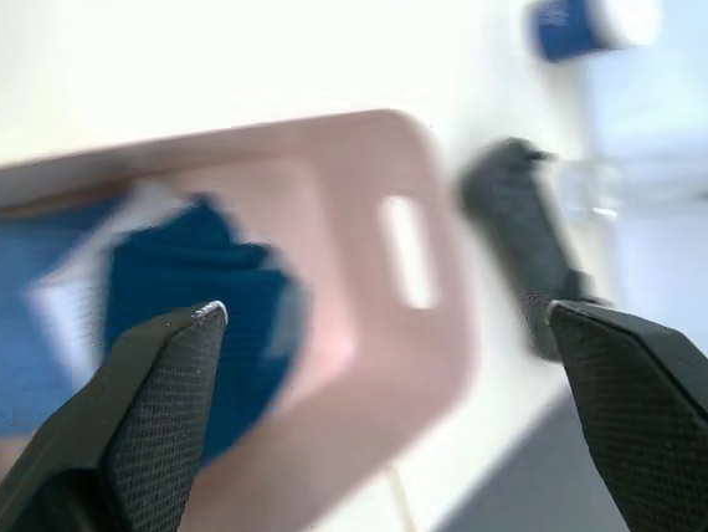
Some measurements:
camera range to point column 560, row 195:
52 centimeters
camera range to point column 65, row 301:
18 centimeters
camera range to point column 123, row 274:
18 centimeters
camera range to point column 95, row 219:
20 centimeters
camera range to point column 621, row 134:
53 centimeters
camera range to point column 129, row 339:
7 centimeters
